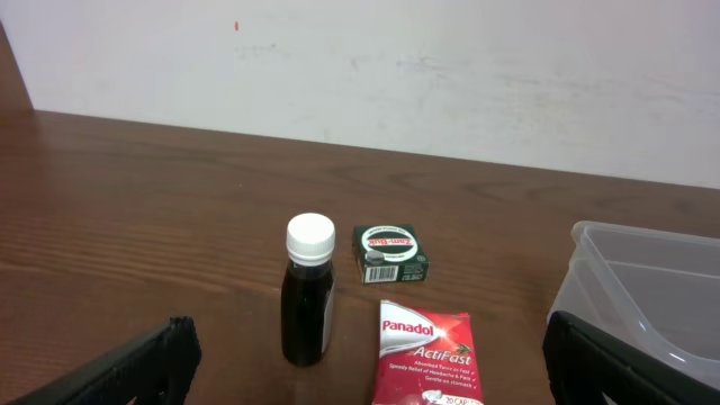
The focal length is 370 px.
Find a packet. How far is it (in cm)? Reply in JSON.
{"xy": [429, 376], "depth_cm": 23.3}
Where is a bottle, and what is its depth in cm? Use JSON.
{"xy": [308, 282], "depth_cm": 22.8}
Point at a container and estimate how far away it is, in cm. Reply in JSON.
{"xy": [641, 285], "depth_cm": 31.2}
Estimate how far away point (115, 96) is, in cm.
59.7
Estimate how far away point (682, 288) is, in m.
0.312
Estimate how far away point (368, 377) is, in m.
0.265
